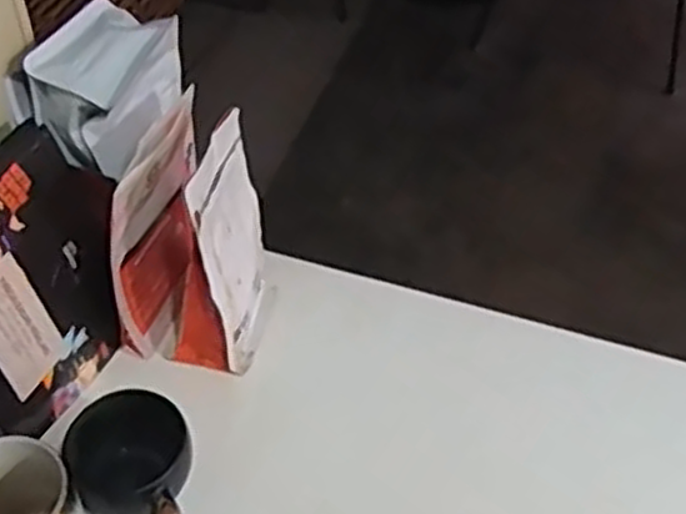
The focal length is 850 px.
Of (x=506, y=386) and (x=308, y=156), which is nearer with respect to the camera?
(x=506, y=386)

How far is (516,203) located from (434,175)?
209 millimetres

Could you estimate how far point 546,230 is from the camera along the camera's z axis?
189.4 centimetres

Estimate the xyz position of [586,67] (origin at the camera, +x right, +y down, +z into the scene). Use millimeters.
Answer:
(648, -504, 2225)

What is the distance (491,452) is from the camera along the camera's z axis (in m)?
0.718

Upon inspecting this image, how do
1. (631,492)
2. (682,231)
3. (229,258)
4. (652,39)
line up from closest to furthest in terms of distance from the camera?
(229,258) < (631,492) < (682,231) < (652,39)

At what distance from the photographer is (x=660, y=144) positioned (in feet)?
7.138

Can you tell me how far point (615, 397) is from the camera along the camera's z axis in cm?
70.0

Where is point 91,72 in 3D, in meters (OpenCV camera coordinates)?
(-0.162, -0.119, 0.547)

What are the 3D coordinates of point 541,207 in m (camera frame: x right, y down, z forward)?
(0.458, -0.114, 1.942)

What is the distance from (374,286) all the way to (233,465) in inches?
7.38

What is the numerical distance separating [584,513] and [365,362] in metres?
0.214

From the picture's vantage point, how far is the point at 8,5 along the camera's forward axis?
0.527m

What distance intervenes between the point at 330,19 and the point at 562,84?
2.215 feet

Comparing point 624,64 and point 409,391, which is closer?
point 409,391

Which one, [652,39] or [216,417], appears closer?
[216,417]

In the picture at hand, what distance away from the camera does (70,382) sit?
2.037 ft

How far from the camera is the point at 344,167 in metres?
1.999

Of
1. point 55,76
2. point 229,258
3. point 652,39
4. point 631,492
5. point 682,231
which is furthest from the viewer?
point 652,39

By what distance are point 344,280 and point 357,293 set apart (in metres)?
0.016

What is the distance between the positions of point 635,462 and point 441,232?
1224 millimetres

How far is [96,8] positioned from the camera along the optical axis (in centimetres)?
57.9

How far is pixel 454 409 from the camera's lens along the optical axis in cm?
72.5
